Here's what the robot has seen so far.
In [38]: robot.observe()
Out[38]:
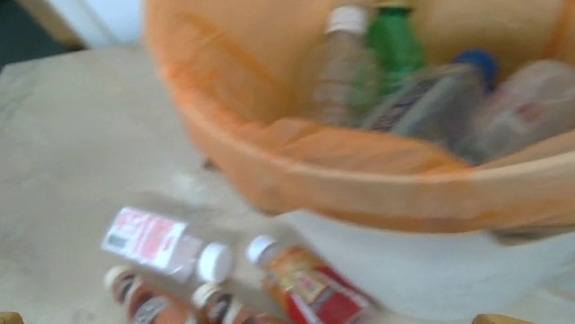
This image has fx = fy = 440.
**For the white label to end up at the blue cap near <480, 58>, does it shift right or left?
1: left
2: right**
2

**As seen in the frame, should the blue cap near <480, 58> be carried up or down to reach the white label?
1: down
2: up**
1

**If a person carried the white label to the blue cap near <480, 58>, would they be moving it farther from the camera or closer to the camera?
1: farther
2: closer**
2

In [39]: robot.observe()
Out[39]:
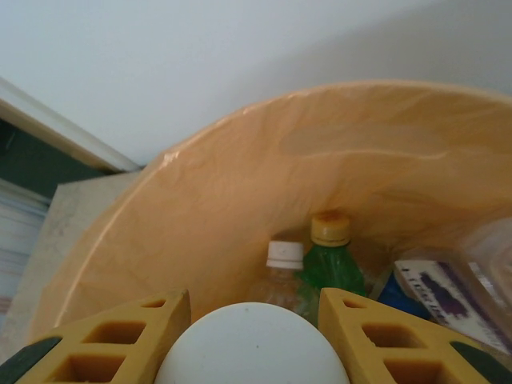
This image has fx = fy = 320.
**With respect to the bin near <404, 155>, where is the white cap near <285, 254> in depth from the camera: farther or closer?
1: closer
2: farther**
2

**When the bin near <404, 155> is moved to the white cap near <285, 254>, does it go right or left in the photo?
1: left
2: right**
1

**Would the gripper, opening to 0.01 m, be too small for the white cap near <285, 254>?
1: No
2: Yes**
2

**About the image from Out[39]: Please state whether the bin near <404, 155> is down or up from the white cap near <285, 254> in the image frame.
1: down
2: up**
2

